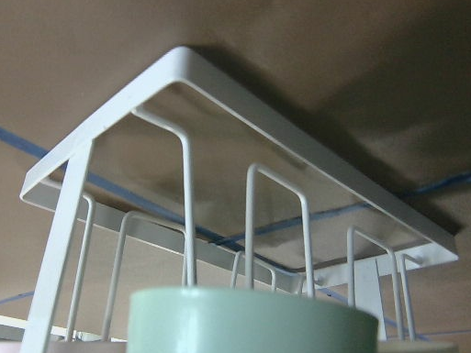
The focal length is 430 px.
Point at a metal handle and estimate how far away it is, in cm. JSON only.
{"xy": [256, 168], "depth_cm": 18.7}
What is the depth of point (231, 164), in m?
0.208
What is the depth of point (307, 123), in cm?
17.8
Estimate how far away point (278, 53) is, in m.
0.145
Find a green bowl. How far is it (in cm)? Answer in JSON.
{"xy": [199, 340], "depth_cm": 9.9}
